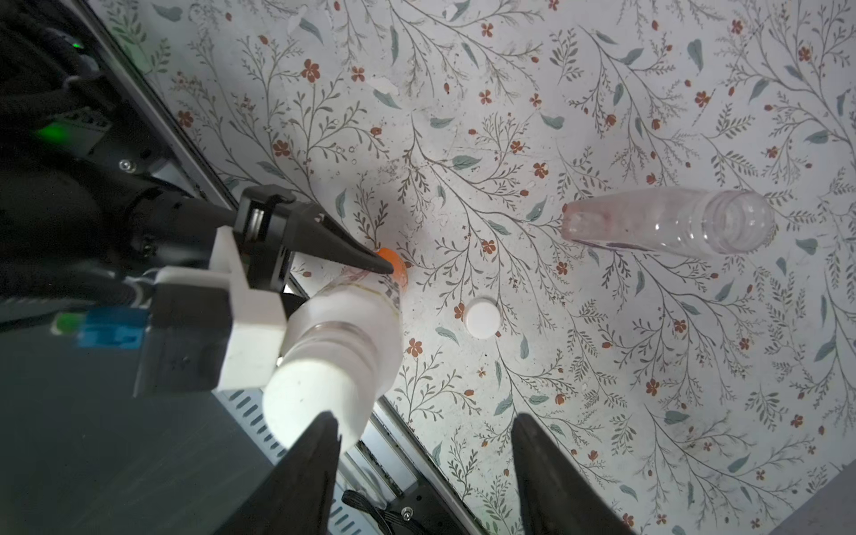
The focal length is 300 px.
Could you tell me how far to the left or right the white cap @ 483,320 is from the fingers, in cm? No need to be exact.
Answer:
6 to the right
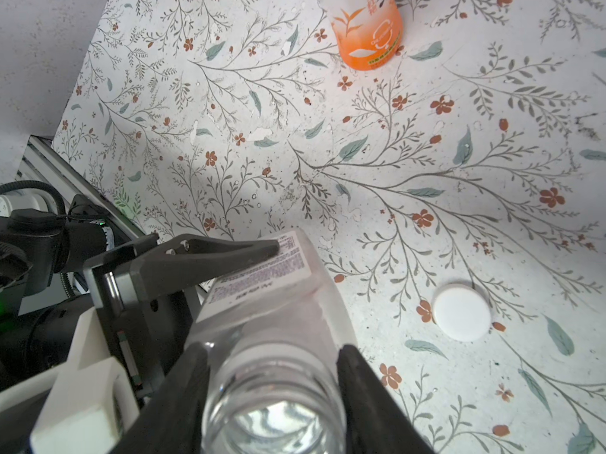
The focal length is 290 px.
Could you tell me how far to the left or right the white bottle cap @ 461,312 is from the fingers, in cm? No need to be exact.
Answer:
15 to the right
